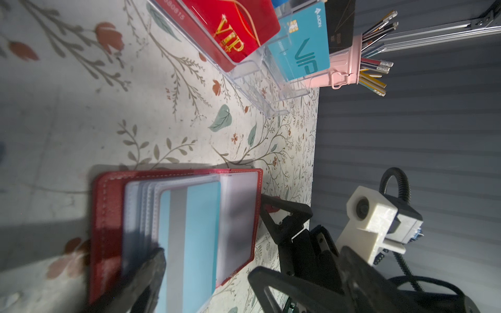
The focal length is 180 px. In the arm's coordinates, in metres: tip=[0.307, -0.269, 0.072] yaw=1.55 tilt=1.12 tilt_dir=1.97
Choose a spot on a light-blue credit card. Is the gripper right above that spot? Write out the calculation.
Light-blue credit card: at (200, 230)
Going straight down, the gripper lands at: (188, 237)
Gap right in the image: about 0.010 m
Gap up in the image: about 0.000 m
Image right, in the arm's axes = (cos(yaw), sin(yaw)) = (cos(1.55), sin(1.55)) = (0.021, 1.000)
Image up, in the arm's axes = (-sin(yaw), cos(yaw)) = (-1.000, 0.021)
Move = gap right * image right + gap up * image up = 0.010 * (0.021, 1.000) + 0.000 * (-1.000, 0.021) = (0.000, 0.010) m
Goal = tip + move = (0.307, -0.269) + (0.000, 0.010) = (0.307, -0.259) m
Distance to move = sqrt(0.000^2 + 0.010^2) = 0.010 m
Lined up (within 0.02 m)? 0.010 < 0.02, so yes
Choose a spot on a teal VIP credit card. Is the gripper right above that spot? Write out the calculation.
Teal VIP credit card: at (300, 51)
Going straight down, the gripper lands at: (188, 237)
Gap right in the image: about 0.117 m
Gap up in the image: about 0.145 m
Image right, in the arm's axes = (cos(yaw), sin(yaw)) = (cos(1.55), sin(1.55)) = (0.021, 1.000)
Image up, in the arm's axes = (-sin(yaw), cos(yaw)) = (-1.000, 0.021)
Move = gap right * image right + gap up * image up = 0.117 * (0.021, 1.000) + 0.145 * (-1.000, 0.021) = (-0.143, 0.120) m
Goal = tip + move = (0.307, -0.269) + (-0.143, 0.120) = (0.164, -0.149) m
Distance to move = sqrt((-0.143)^2 + 0.120^2) = 0.187 m
Lined up (within 0.02 m)? 0.187 >= 0.02, so no
